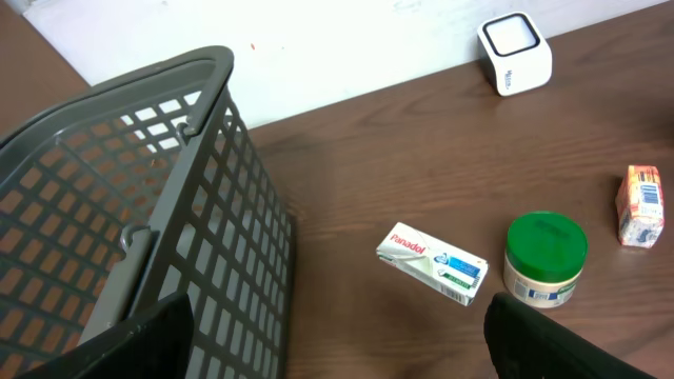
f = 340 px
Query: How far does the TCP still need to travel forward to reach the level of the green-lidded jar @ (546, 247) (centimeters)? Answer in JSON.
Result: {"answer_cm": 18.2}
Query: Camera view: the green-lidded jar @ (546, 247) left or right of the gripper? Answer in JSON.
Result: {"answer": "right"}
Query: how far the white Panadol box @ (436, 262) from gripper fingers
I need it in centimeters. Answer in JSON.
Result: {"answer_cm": 31.7}
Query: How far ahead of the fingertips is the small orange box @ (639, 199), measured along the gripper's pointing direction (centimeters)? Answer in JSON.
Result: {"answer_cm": 23.3}
